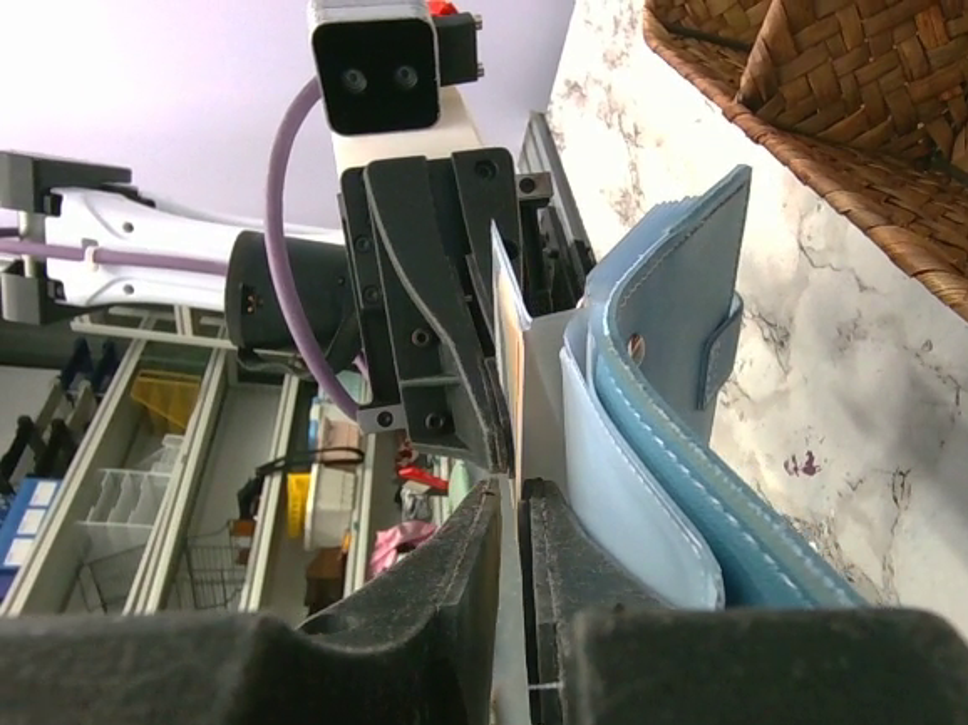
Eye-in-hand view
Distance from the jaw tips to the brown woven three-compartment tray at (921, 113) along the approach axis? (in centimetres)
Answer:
11.7 cm.
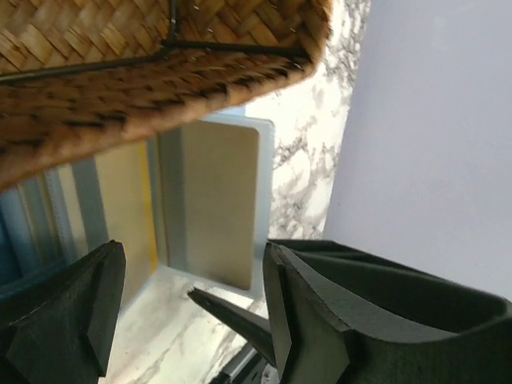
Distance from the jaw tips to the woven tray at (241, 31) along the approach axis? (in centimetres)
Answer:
7.8 cm.
